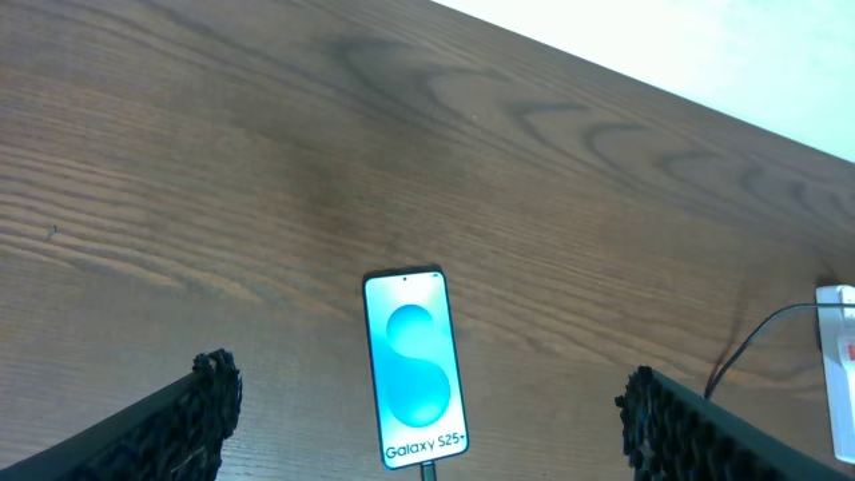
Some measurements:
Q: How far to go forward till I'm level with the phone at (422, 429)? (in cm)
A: 18.2 centimetres
